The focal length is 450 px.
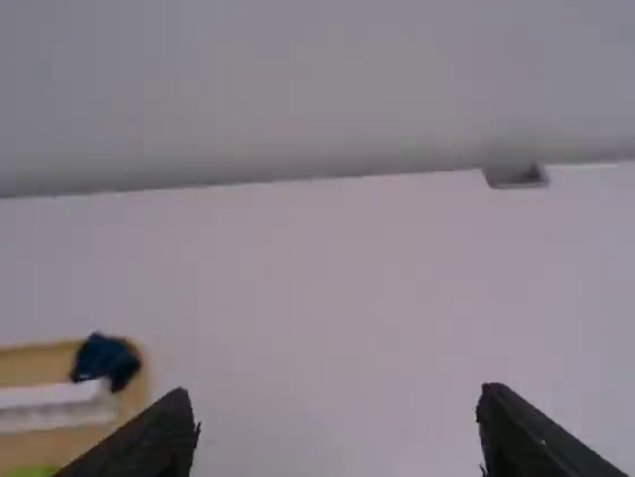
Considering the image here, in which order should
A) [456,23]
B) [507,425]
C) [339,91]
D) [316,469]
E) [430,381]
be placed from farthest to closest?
[339,91], [456,23], [430,381], [316,469], [507,425]

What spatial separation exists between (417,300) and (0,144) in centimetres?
42.3

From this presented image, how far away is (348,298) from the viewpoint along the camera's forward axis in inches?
15.12

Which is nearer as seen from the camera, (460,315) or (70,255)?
(460,315)

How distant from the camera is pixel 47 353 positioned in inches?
14.02

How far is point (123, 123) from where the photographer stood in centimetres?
43.2

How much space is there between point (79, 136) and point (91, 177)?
5.4cm

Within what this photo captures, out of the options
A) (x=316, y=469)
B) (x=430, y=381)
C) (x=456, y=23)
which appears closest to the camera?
(x=316, y=469)

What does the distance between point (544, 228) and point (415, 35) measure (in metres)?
0.218

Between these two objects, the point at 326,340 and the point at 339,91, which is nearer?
the point at 326,340

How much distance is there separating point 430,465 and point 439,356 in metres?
0.081

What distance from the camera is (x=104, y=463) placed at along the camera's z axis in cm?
6.3

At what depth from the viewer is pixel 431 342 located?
35.7 centimetres

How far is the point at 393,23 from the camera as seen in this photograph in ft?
1.218

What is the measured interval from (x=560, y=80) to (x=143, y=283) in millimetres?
436

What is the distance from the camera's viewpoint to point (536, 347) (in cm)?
35.1

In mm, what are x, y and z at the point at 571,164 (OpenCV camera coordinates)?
(281, -81, 479)

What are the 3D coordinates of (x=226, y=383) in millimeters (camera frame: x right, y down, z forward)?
(-70, 112, 342)

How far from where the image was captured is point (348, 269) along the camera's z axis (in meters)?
0.402

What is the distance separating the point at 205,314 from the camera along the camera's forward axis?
0.379 metres

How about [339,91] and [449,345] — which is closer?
[449,345]

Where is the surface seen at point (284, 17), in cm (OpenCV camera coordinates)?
(-2.6, -17.8, 36.3)

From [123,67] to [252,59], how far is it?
0.360 feet
